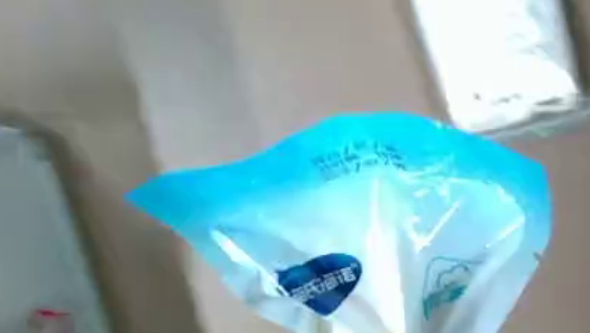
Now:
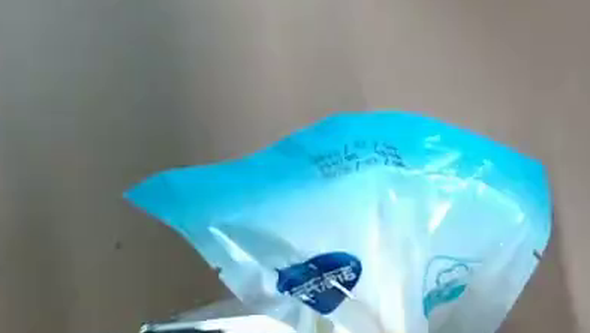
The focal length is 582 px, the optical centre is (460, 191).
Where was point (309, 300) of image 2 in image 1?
moved
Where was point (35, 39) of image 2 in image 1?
out of view
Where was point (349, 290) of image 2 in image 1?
moved
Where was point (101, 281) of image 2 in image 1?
out of view
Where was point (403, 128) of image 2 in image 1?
moved
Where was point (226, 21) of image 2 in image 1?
out of view
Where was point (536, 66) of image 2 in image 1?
out of view
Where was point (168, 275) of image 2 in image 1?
out of view
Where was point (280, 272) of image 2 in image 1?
moved
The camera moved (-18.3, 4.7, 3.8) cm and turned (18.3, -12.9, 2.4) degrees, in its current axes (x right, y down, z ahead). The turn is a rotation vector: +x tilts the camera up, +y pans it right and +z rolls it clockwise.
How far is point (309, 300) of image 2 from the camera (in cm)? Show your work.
In image 1: it moved, so can't triangulate
Estimated depth ≈ 14.4 cm
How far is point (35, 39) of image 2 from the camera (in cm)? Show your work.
In image 1: out of view, so can't triangulate
Estimated depth ≈ 47.6 cm
